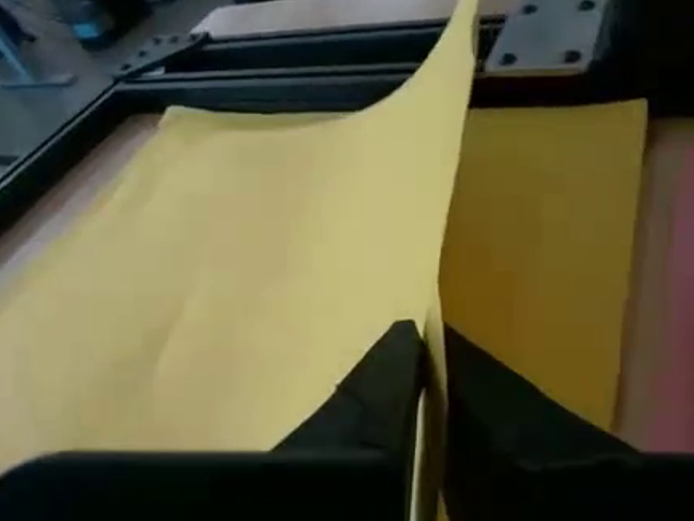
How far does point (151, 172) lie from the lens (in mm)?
328

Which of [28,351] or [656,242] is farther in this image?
[28,351]

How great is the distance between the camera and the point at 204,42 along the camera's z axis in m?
0.410

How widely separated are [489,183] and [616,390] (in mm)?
110

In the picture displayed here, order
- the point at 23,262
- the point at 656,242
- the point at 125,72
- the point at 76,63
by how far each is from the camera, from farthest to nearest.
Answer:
the point at 76,63
the point at 125,72
the point at 23,262
the point at 656,242

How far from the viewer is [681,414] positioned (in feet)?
0.484

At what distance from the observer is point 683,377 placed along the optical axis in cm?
15.4

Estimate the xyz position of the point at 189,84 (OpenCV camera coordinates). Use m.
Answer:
(-0.111, -0.126, 0.372)

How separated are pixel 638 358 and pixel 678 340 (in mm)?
14

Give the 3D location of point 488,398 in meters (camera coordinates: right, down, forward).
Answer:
(0.019, 0.019, 0.070)

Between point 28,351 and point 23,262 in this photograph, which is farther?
point 23,262

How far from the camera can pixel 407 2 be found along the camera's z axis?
400mm

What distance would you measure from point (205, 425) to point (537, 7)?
0.280 m

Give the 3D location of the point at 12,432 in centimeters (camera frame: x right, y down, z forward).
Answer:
(-13.6, 7.0, 21.5)

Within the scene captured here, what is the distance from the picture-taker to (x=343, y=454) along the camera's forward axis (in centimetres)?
3.6

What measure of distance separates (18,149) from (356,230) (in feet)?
9.154

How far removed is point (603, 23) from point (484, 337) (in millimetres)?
188

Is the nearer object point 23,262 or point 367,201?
point 367,201

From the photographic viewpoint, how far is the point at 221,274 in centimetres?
24.8

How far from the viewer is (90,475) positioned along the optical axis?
3.5cm

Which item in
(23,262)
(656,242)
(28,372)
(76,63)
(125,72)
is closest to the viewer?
(656,242)

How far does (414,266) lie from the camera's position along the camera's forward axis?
0.207 meters

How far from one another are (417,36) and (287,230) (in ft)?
0.532
